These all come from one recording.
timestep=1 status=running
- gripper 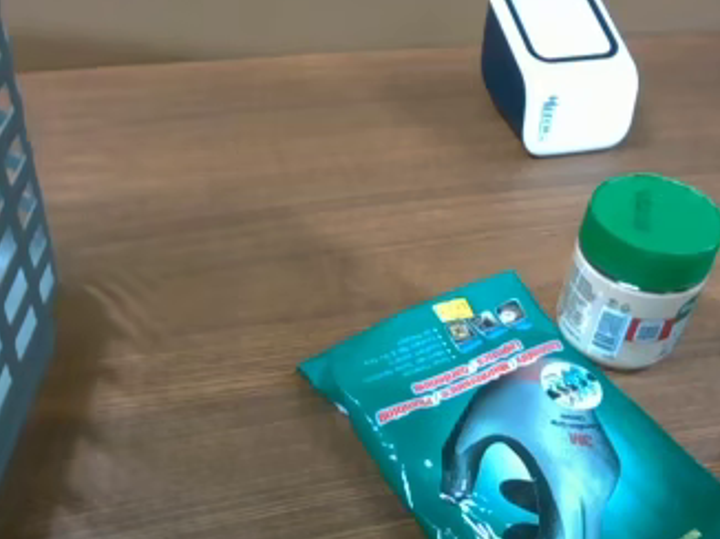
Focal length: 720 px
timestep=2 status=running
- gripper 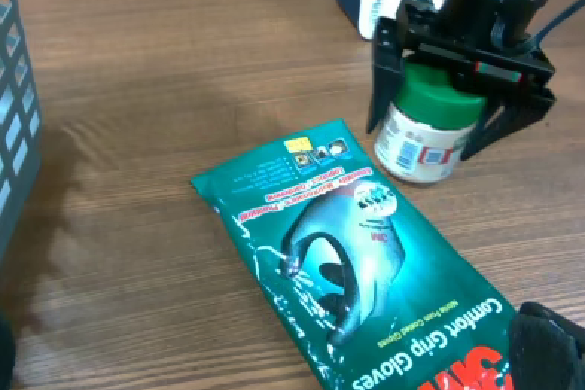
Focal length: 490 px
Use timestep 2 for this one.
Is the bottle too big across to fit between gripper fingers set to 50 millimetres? yes
